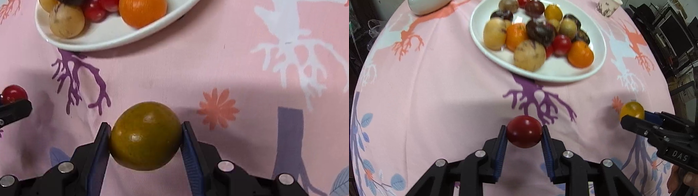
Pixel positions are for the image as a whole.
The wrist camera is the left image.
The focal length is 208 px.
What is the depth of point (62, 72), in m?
0.232
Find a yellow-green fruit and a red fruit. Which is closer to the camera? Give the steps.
Yellow-green fruit: at (147, 135), depth ~ 9.9 cm
Red fruit: at (14, 94), depth ~ 17.3 cm
Comparison: 9.9 < 17.3
Answer: yellow-green fruit
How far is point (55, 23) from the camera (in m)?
0.199
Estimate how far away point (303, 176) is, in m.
0.112
